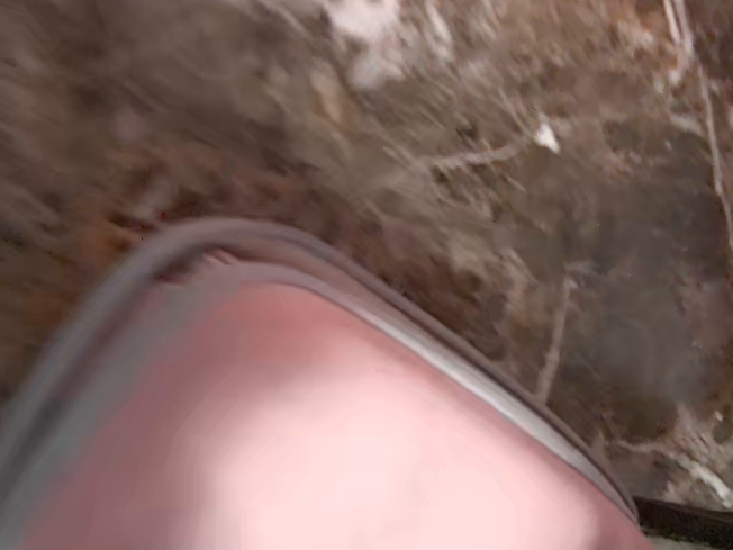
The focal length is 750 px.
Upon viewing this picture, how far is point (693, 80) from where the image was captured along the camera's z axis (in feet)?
0.807

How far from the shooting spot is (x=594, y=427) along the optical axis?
243 millimetres

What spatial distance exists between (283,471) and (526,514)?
0.211ft

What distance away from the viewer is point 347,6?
0.557 feet

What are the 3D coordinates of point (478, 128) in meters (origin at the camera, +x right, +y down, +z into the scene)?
(0.030, -0.035, 0.195)

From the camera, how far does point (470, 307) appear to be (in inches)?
8.01

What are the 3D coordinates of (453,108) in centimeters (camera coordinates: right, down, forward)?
(2.3, -3.9, 19.0)

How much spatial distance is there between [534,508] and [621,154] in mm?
118

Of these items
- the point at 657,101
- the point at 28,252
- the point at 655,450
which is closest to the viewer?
the point at 28,252

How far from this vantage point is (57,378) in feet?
0.454

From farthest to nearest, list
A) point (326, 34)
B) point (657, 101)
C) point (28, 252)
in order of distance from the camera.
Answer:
point (657, 101), point (326, 34), point (28, 252)

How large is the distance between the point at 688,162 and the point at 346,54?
0.464 ft

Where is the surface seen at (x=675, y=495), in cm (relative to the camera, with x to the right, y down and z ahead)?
(12.1, 8.1, 27.9)

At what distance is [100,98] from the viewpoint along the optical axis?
0.145m

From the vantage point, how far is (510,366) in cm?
21.5

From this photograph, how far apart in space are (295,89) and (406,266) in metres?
0.048

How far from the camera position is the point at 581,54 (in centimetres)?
21.3

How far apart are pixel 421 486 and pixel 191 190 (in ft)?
0.232

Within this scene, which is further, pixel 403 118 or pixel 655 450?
pixel 655 450

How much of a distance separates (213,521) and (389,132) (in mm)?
98

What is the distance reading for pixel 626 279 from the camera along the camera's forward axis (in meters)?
0.241

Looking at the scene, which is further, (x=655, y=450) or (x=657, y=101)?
(x=655, y=450)

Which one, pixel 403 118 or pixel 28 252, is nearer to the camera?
pixel 28 252
